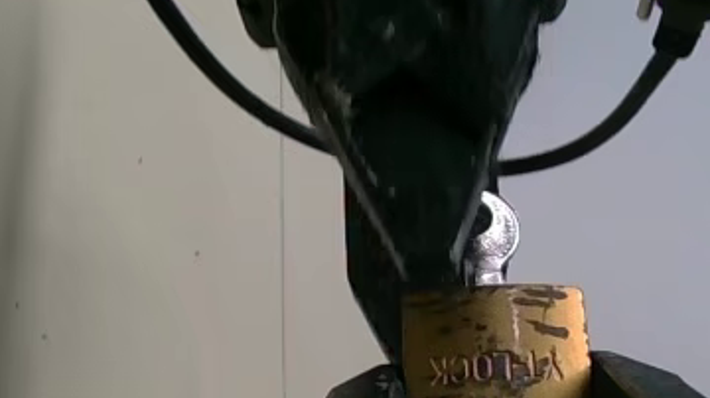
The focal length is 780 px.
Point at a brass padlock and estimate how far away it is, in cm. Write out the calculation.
Location: (494, 353)
Edges: (405, 382), (588, 378)
Span in pixels = √((588 - 405)² + (382 - 378)²) = 183 px
True span ≈ 2.2 cm
Depth = focal length × true span / span in pixels = 780 × 2.2 / 183 = 9.4 cm
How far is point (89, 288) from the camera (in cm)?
26.6
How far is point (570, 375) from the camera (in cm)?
9.5
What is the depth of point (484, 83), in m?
0.087
